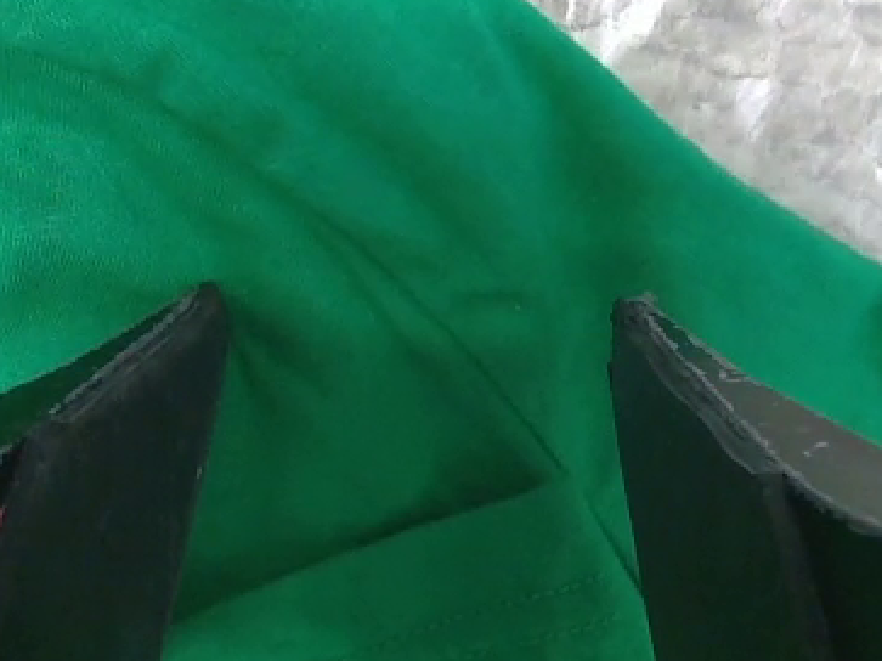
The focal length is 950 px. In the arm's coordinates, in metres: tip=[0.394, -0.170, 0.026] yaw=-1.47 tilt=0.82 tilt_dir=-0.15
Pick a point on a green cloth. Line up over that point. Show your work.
Green cloth: pixel (47, 52)
Where the gripper would land: (398, 300)
Gap right in the image ~ -0.054 m
Gap up in the image ~ 0.041 m
Image right, in the arm's axes = (cos(yaw), sin(yaw)) = (cos(-1.47), sin(-1.47)) = (0.101, -0.995)
Image up, in the arm's axes = (-sin(yaw), cos(yaw)) = (0.995, 0.101)
Move = gap right * image right + gap up * image up = -0.054 * (0.101, -0.995) + 0.041 * (0.995, 0.101) = (0.035, 0.058) m
Target = tip + move = (0.394, -0.170) + (0.035, 0.058) = (0.429, -0.112) m
Distance to move = sqrt(0.035**2 + 0.058**2) = 0.068 m
Lined up already (within 0.02 m)? 0.068 >= 0.02, so no
